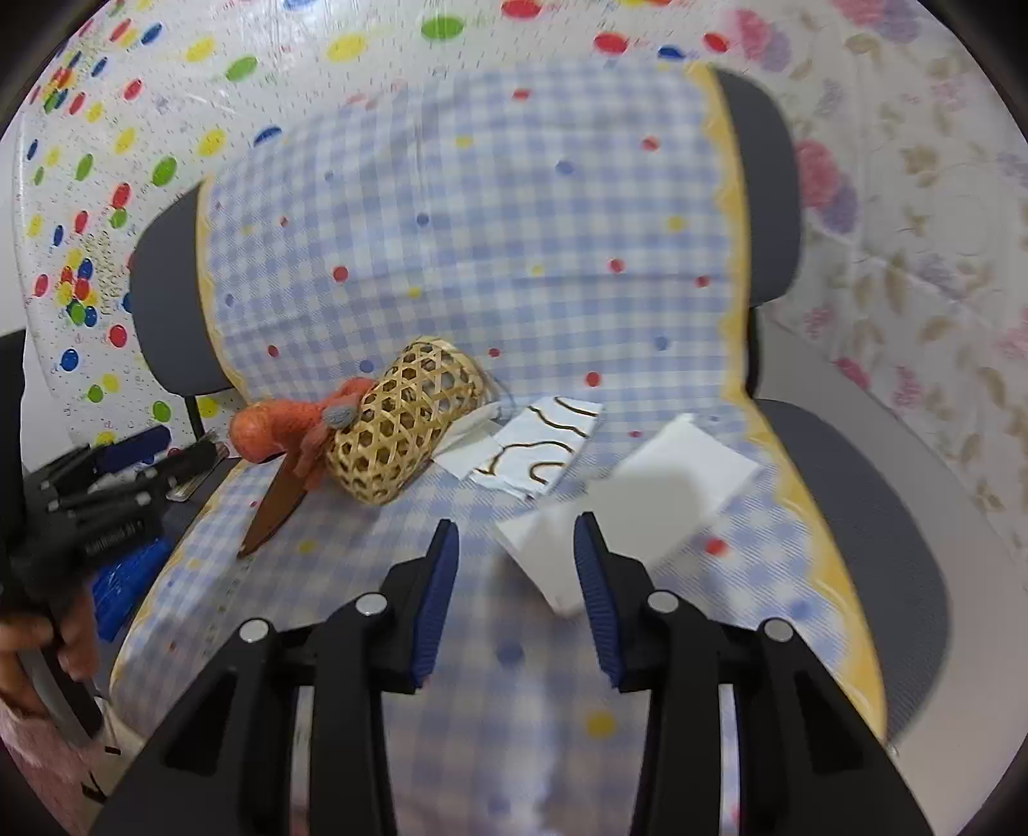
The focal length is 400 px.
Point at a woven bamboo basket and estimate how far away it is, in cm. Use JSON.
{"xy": [434, 384], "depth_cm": 31.2}
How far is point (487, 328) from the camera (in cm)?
35.3
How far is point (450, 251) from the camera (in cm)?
32.0
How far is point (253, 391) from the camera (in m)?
0.410
